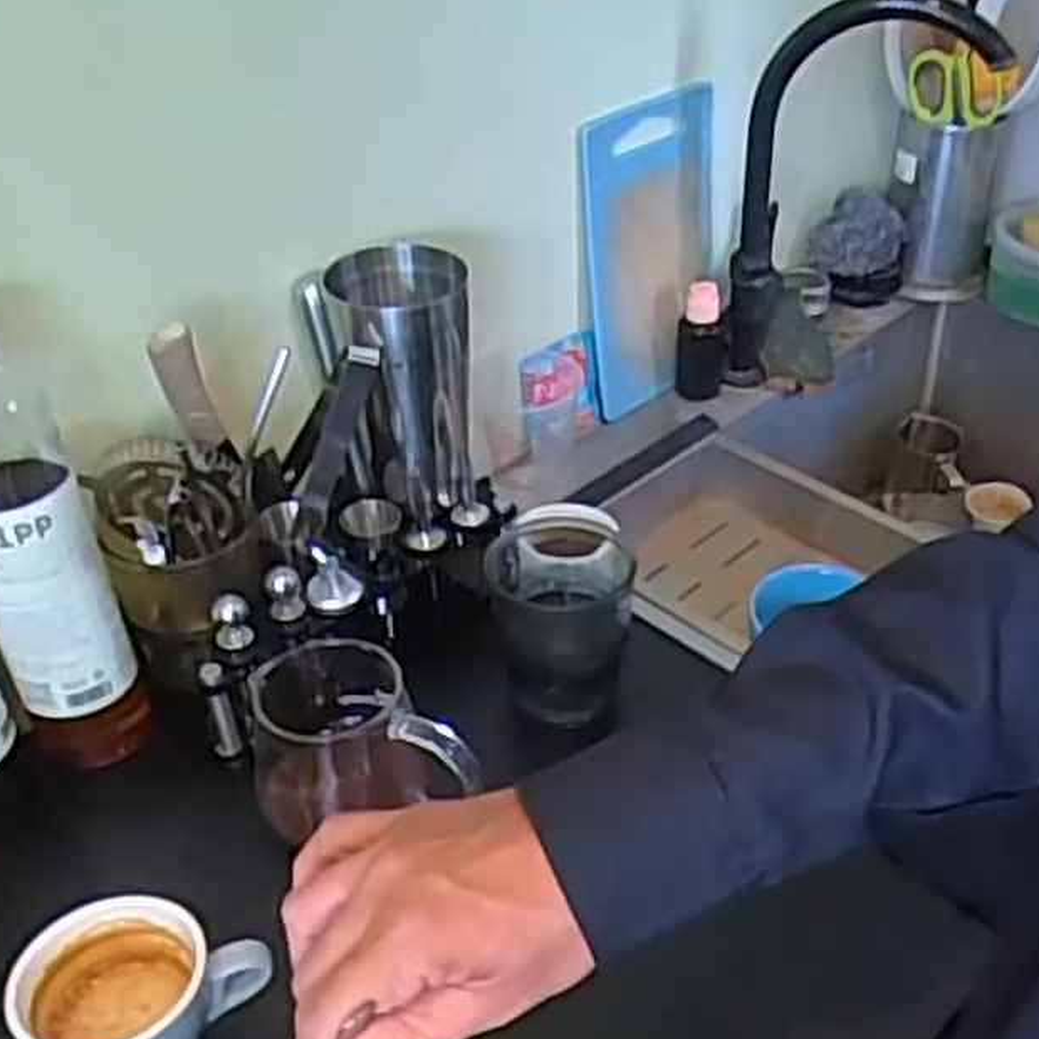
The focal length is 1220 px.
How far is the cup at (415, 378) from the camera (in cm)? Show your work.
Opposite edges: (400, 242), (408, 510)
True span ≈ 17.3 cm
Span in the image = √((408 − 400)² + (510 − 242)²) = 268 px
Depth = focal length × true span / span in the image = 1220 × 17.3 / 268 = 78.8 cm
